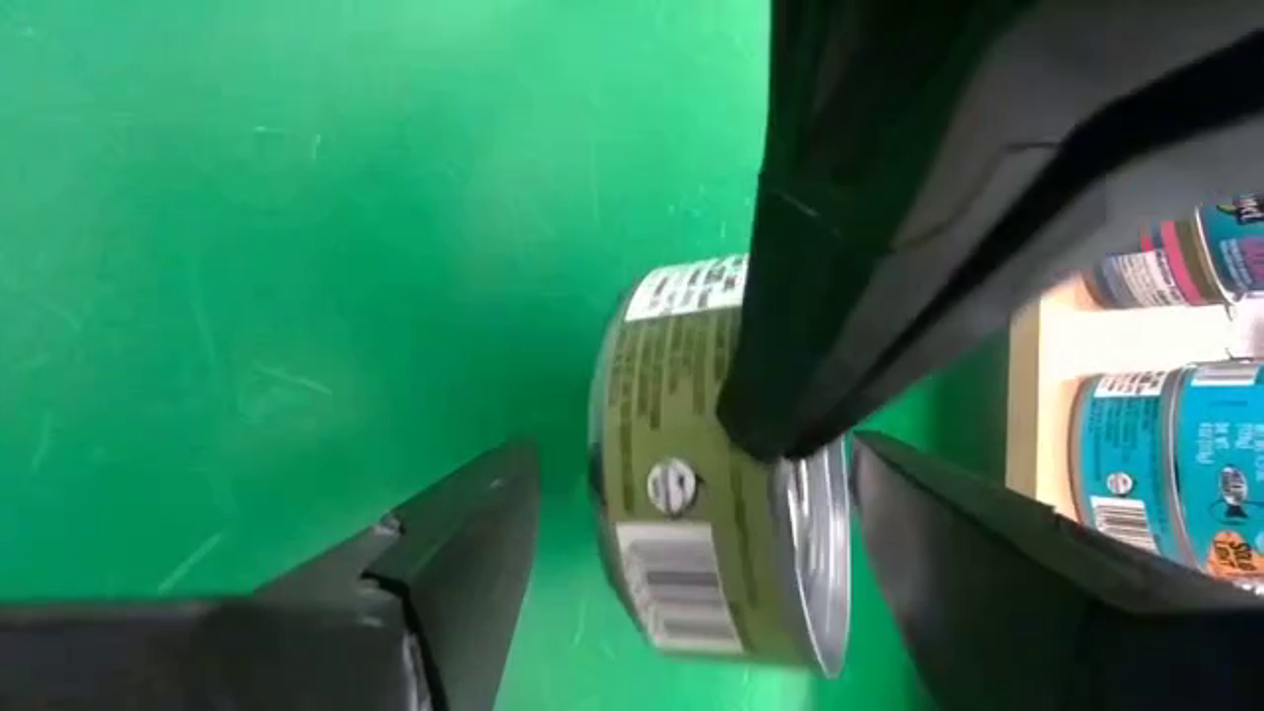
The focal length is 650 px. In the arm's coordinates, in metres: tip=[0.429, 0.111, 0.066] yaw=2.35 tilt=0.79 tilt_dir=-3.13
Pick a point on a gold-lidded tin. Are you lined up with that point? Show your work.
Gold-lidded tin: at (725, 544)
Spot straight below the gripper: (690, 464)
Error right in the picture ≈ 0.006 m
Error up in the picture ≈ -0.013 m
Picture right, in the arm's axes = (cos(yaw), sin(yaw)) = (cos(2.35), sin(2.35)) = (-0.703, 0.711)
Picture up, in the arm's axes = (-sin(yaw), cos(yaw)) = (-0.711, -0.703)
Move = error right · picture right + error up · picture up = 0.006 · (-0.703, 0.711) + (-0.013) · (-0.711, -0.703) = (0.005, 0.013) m
Goal = tip + move = (0.429, 0.111) + (0.005, 0.013) = (0.434, 0.124) m
Length of the move = √(0.005² + 0.013²) = 0.014 m
Lined up (within 0.02 m)? 0.014 < 0.02, so yes
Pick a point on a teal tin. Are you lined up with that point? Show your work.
Teal tin: at (1120, 413)
Spot straight below the gripper: (690, 464)
Error right in the picture ≈ 0.234 m
Error up in the picture ≈ 0.021 m
Picture right, in the arm's axes = (cos(yaw), sin(yaw)) = (cos(2.35), sin(2.35)) = (-0.703, 0.711)
Picture up, in the arm's axes = (-sin(yaw), cos(yaw)) = (-0.711, -0.703)
Move = error right · picture right + error up · picture up = 0.234 · (-0.703, 0.711) + 0.021 · (-0.711, -0.703) = (-0.179, 0.152) m
Goal = tip + move = (0.429, 0.111) + (-0.179, 0.152) = (0.250, 0.263) m
Length of the move = √((-0.179)² + 0.152²) = 0.235 m
Lined up (within 0.02 m)? 0.235 ≥ 0.02, so no
